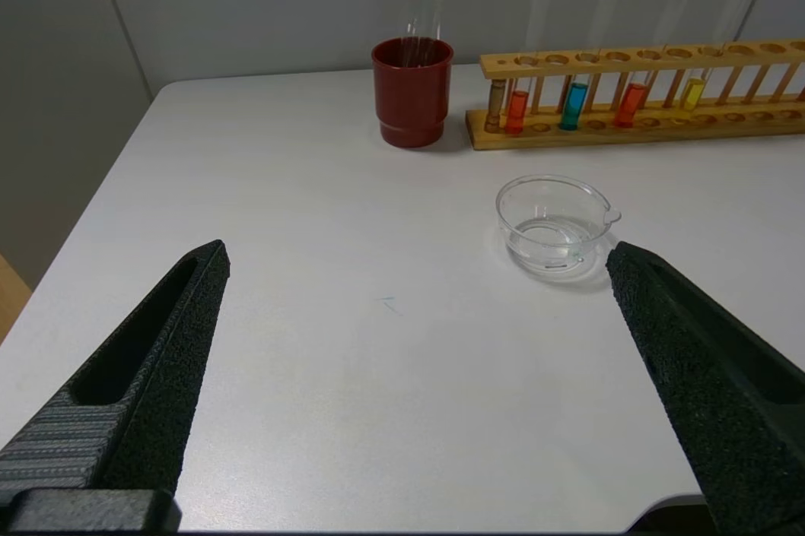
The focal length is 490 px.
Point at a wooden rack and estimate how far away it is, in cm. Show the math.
Location: (781, 112)
Edge pixels: (666, 47), (671, 140)
Size in the image = √((671 − 666)² + (140 − 47)²) = 93 px
True size ≈ 9.3 cm
Distance = focal length × true size ÷ size in the image = 490 × 9.3 ÷ 93 = 49.0 cm
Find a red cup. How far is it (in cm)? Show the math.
Location: (412, 88)
Edge pixels: (375, 92), (448, 92)
Size in the image = 448 − 375 = 73 px
True size ≈ 7.3 cm
Distance = focal length × true size ÷ size in the image = 490 × 7.3 ÷ 73 = 49.0 cm
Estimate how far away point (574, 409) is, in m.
0.304
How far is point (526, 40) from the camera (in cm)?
65.5
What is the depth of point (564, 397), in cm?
31.0
